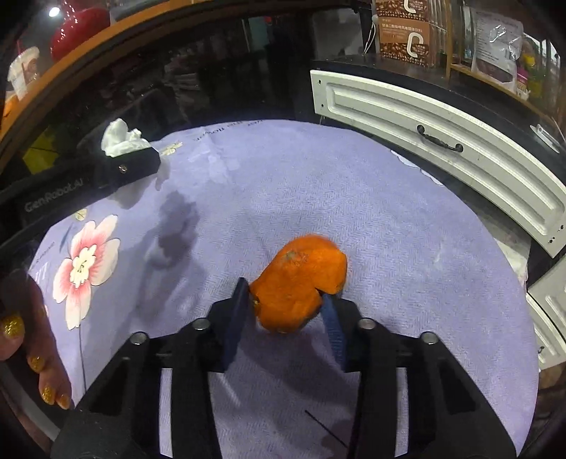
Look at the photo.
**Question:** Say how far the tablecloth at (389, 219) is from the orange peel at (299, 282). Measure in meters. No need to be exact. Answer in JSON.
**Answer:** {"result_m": 0.09}

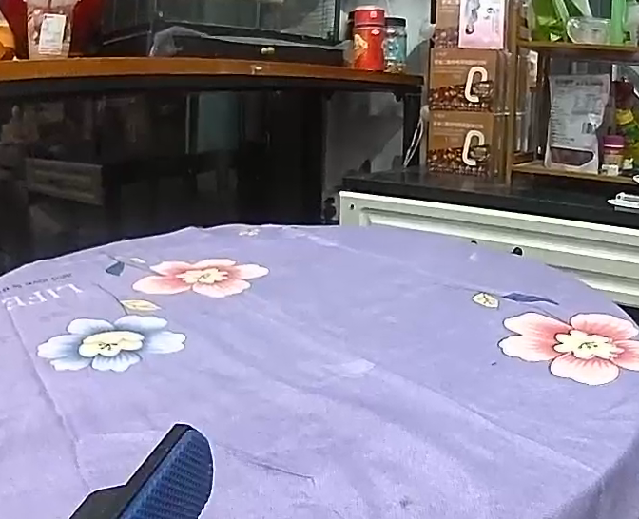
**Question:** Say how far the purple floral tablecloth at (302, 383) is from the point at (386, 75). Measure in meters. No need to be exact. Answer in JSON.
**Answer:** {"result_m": 1.13}

